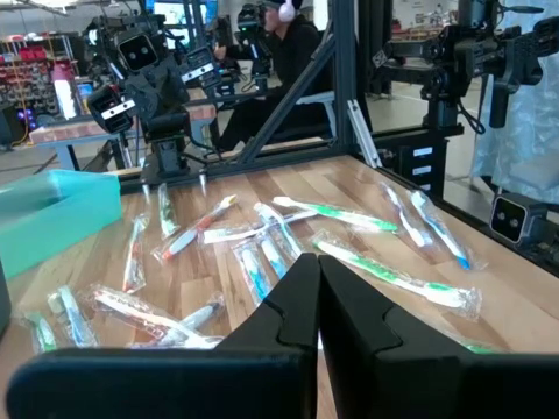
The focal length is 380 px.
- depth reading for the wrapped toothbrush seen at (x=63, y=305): 0.40 m.
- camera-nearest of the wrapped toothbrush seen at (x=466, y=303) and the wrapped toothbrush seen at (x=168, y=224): The wrapped toothbrush seen at (x=466, y=303).
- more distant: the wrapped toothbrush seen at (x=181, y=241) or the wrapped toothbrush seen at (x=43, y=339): The wrapped toothbrush seen at (x=181, y=241).
